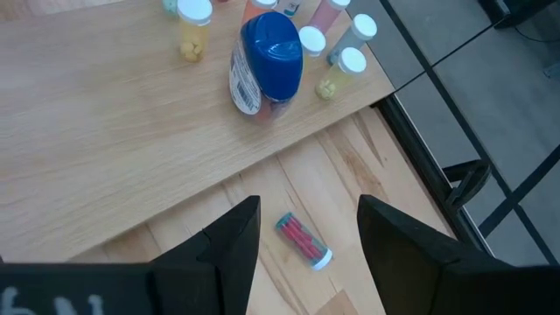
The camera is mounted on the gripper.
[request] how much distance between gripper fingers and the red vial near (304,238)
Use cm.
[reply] approximately 19.7 centimeters
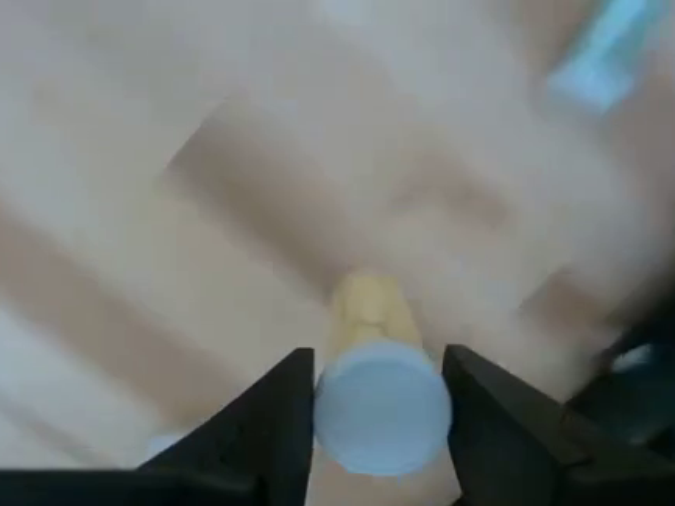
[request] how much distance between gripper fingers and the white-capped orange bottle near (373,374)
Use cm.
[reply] approximately 2.1 centimeters
